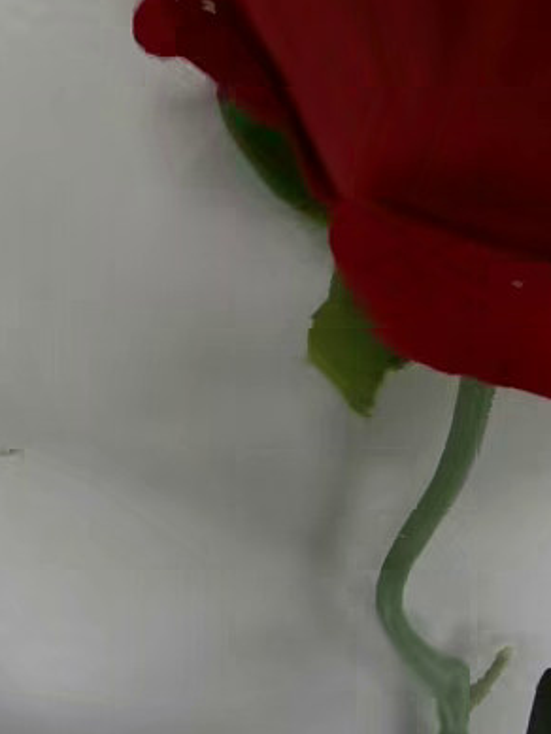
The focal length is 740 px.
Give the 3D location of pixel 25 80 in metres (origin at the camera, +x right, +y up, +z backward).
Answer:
(-0.034, 0.039, -0.095)

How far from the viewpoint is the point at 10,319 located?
105 millimetres

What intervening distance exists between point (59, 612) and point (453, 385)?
0.241 ft

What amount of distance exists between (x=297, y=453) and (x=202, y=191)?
0.044 meters

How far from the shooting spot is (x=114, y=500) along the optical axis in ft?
0.380

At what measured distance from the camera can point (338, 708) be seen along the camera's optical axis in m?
0.135

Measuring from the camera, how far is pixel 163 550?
4.72 inches

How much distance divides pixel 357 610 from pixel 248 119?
8.3cm

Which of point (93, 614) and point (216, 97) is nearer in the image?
point (216, 97)

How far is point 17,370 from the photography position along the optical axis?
107 millimetres

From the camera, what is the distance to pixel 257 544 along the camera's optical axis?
4.82 inches

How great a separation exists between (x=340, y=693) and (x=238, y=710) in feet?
0.059

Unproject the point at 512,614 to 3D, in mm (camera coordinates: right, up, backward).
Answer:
(41, -43, -135)

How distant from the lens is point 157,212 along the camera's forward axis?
0.104 metres

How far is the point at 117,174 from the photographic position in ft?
0.332

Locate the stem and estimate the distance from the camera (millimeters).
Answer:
(406, 634), 132 millimeters

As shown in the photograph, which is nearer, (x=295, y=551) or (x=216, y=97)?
(x=216, y=97)
